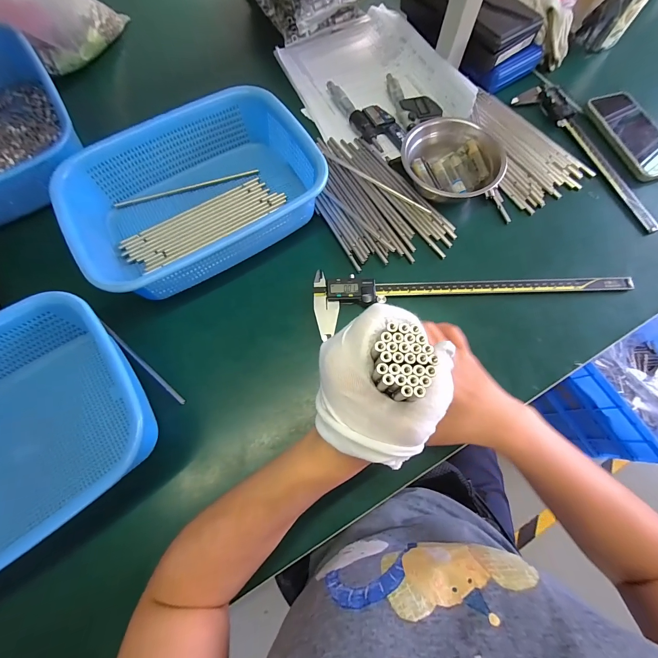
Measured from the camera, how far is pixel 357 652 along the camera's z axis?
16.8cm

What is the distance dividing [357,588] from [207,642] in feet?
0.355

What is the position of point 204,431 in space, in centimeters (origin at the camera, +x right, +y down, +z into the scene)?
(-14.1, 11.6, 35.4)

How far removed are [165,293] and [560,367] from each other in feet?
1.537

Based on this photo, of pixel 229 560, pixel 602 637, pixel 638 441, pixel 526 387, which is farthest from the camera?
pixel 638 441

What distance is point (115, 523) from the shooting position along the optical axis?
32.5 cm

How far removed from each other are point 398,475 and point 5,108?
748mm

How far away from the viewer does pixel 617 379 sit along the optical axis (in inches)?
31.74

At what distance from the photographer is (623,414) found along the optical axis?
753 mm

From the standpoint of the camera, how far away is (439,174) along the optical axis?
1.368 ft

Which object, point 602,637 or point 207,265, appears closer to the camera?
point 602,637

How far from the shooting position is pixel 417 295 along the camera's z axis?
0.379m

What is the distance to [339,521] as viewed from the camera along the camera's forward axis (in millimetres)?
315

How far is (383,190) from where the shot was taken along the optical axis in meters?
0.432

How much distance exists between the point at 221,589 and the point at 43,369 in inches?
12.65

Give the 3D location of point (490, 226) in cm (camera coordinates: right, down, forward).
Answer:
(21.5, -13.6, 41.7)

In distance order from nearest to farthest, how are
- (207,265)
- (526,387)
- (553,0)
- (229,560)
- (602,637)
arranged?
(602,637)
(229,560)
(526,387)
(207,265)
(553,0)

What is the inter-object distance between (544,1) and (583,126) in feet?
0.603

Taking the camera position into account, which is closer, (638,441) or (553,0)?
(553,0)

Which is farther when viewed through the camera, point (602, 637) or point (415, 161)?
point (415, 161)

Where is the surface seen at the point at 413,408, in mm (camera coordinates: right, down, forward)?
(46, 44, 172)

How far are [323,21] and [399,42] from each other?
0.412 feet

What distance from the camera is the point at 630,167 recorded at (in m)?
0.434
